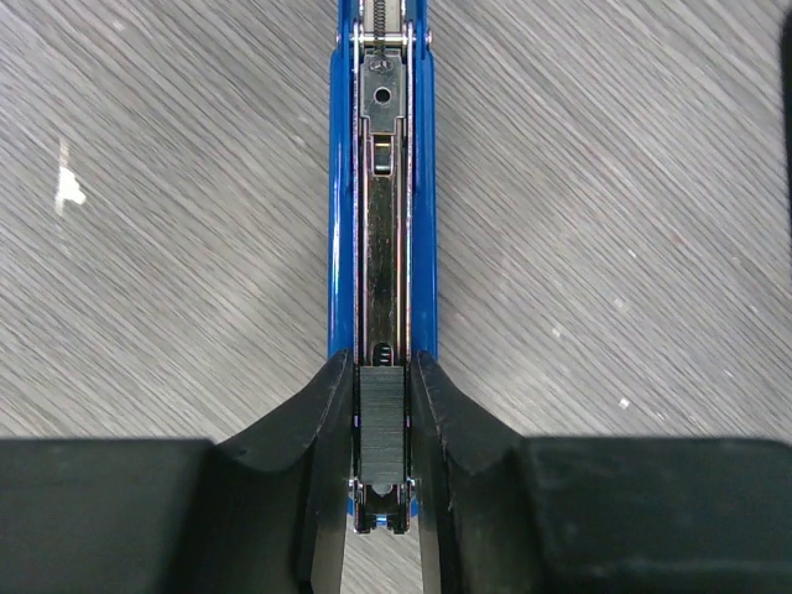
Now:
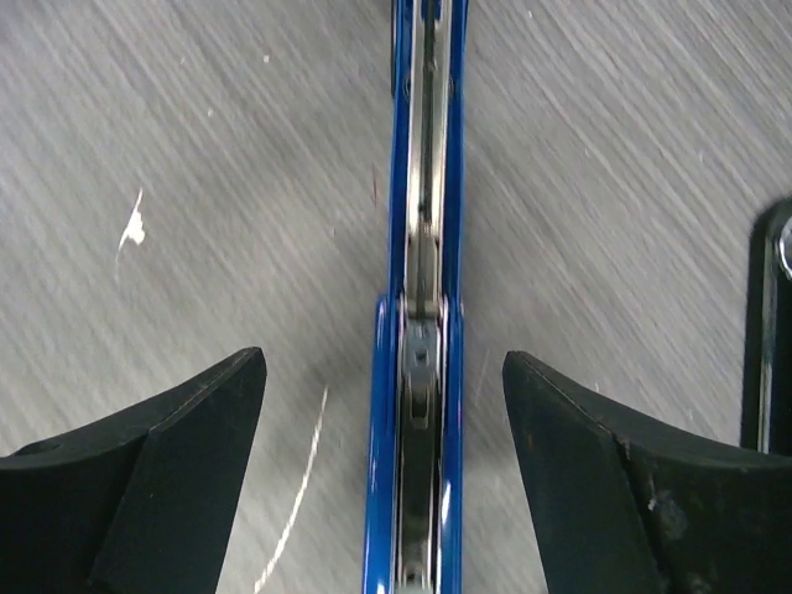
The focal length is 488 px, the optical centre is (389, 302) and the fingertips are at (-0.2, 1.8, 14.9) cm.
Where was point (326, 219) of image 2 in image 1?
[289, 127]
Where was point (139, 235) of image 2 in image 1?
[78, 196]
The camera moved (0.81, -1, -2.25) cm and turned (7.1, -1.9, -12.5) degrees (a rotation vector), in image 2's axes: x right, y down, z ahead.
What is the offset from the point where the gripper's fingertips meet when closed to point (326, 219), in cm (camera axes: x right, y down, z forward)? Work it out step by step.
Same point in image 1: (289, 127)
Lens distortion: small
Corrected for the turn = (289, 127) rotated by (-7.1, 1.9, 12.5) degrees = (341, 178)
Shift in y = 178 - 219 = -41 px
Pixels from centre = 178 - 302 = -124 px
Depth = (focal length * move down - pixels from centre * move ahead) / shift = (488 * (-1) - (-124) * (-2.25)) / (-41) = (-488 - 279) / (-41) = -767 / (-41) = 18.7 cm
Right of the camera = (x - centre x) * depth / focal length = (326 - 389) * 18.7 / 488 = -2.4 cm
Down from the camera = (y - centre y) * depth / focal length = (219 - 302) * 18.7 / 488 = -3.2 cm
Offset = (right, down, depth) - fingertips = (-2.4, -3.2, 18.7) - (-0.2, 1.8, 14.9) = (-2.2, -5.0, 3.8) cm
If I closed now, would that point be between the fingertips? no
